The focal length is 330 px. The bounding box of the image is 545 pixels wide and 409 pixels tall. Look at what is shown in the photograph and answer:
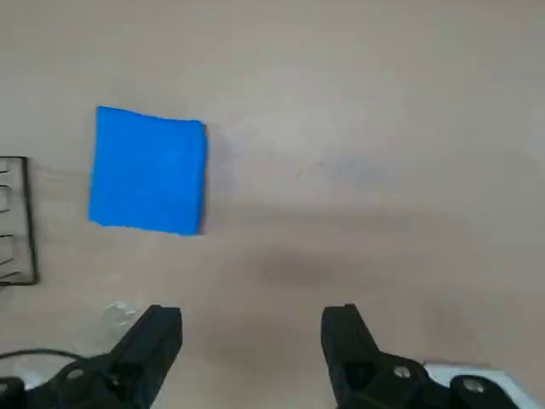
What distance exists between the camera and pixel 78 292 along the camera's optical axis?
0.586 m

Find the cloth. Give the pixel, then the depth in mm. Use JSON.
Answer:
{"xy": [150, 170], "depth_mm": 520}

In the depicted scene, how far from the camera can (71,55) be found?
1.740 feet

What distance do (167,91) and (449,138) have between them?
45.5 centimetres

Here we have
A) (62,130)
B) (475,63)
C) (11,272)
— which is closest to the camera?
(475,63)

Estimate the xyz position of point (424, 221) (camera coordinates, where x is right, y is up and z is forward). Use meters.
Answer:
(0.244, -0.023, 0.535)

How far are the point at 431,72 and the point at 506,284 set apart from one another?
0.367m

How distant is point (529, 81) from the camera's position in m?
0.498

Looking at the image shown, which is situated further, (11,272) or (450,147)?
(11,272)

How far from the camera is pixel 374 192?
0.534 meters

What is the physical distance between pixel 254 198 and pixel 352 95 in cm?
22.6

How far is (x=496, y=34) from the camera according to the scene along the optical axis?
49.1 centimetres

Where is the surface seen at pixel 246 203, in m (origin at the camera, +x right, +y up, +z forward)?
(-0.047, 0.008, 0.548)

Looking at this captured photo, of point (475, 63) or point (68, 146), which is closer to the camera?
point (475, 63)

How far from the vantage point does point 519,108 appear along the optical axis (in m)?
0.504

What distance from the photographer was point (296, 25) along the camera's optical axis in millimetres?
505

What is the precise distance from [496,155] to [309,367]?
1.540 ft

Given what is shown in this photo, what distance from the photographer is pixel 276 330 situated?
57.4 centimetres
